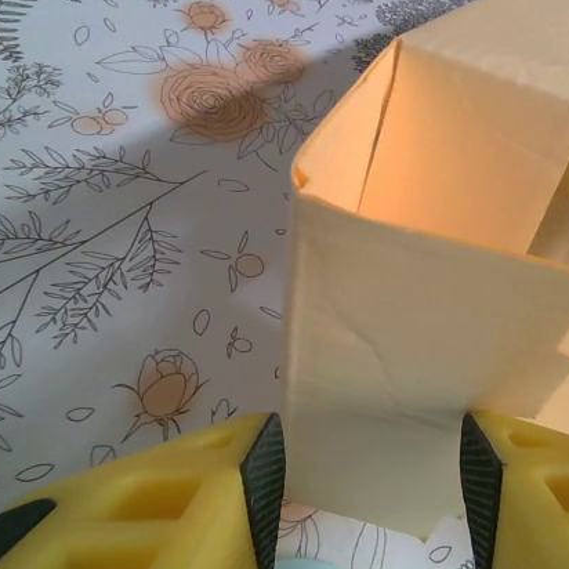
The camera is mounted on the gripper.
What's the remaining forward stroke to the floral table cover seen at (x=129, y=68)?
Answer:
0.149m
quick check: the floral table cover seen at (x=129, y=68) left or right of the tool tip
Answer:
left
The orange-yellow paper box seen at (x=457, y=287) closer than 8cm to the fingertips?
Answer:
yes
